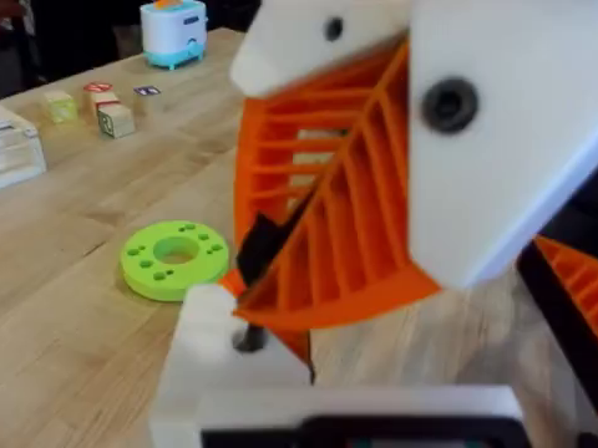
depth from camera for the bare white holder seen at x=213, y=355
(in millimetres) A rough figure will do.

112

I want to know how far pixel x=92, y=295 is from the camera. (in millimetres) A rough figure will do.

366

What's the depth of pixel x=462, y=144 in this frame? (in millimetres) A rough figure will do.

96

